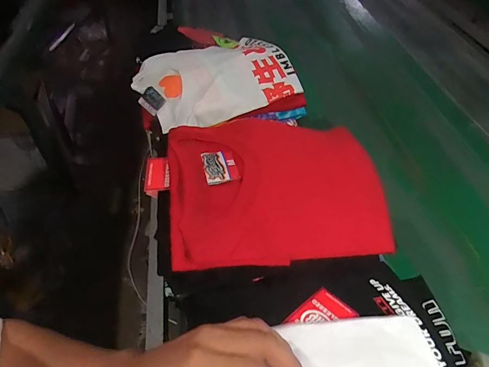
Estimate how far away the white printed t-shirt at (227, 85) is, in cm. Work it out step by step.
Endpoints: (138, 100), (294, 70)
Real span ≈ 31.2 cm
Span in pixels = √((294 − 138)² + (100 − 70)²) = 159 px
Focal length ≈ 340 px
Depth = focal length × real span / span in pixels = 340 × 31.2 / 159 = 66.7 cm
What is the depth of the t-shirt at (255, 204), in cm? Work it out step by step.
Endpoints: (145, 189), (373, 163)
Real span ≈ 29.9 cm
Span in pixels = √((373 − 145)² + (189 − 163)²) = 229 px
Depth = focal length × real span / span in pixels = 340 × 29.9 / 229 = 44.4 cm
